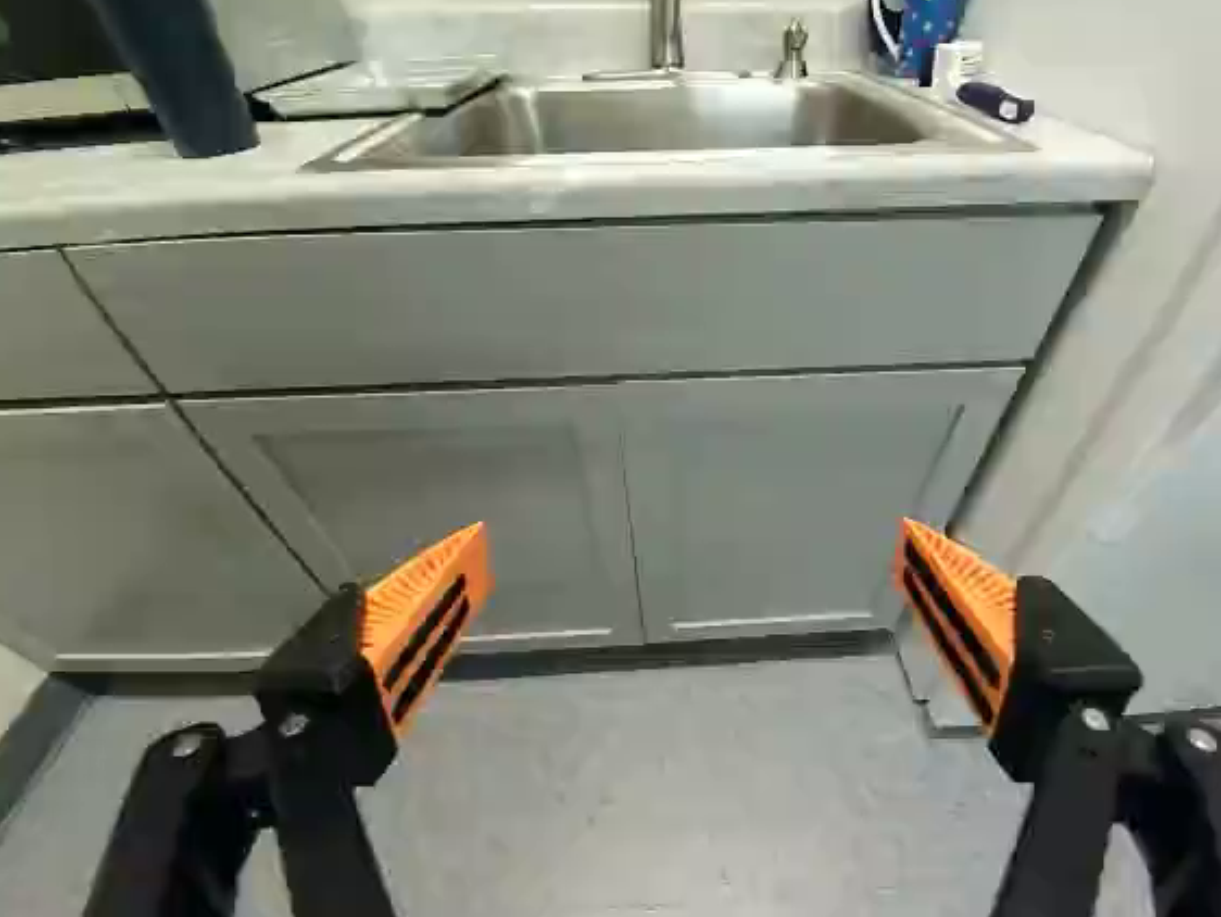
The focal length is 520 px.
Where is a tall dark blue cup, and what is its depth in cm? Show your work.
Location: (168, 51)
Edge pixels: (125, 63), (216, 28)
Size in the image = √((216 - 125)² + (63 - 28)²) = 97 px
Physical size ≈ 7.7 cm
Depth = focal length × physical size / size in the image = 520 × 7.7 / 97 = 41.3 cm
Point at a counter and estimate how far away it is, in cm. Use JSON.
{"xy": [583, 198], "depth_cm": 40.6}
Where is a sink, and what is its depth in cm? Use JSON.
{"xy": [683, 118], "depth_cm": 74.4}
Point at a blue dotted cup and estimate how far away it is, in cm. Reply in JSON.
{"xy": [933, 5], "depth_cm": 65.6}
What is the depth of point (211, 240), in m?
0.403
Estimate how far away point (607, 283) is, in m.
0.445
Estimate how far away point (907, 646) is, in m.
0.838
